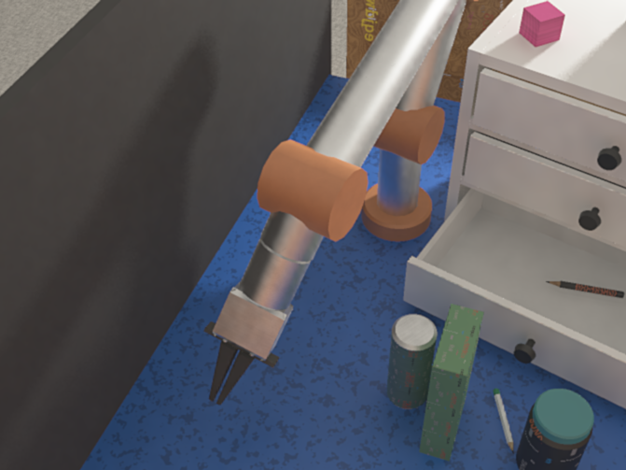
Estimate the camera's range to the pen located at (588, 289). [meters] 1.156m
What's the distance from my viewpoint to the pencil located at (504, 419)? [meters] 1.040m
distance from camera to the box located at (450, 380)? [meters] 0.893m
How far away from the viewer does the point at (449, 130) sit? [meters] 1.440m
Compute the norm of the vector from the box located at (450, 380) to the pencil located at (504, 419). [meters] 0.188m
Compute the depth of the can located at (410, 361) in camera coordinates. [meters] 0.980m
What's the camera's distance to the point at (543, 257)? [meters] 1.208m
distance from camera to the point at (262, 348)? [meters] 0.920m
